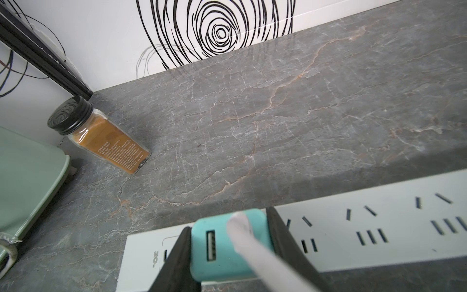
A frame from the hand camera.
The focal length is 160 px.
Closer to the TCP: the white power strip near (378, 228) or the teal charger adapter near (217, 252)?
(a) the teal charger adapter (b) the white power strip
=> (a) the teal charger adapter
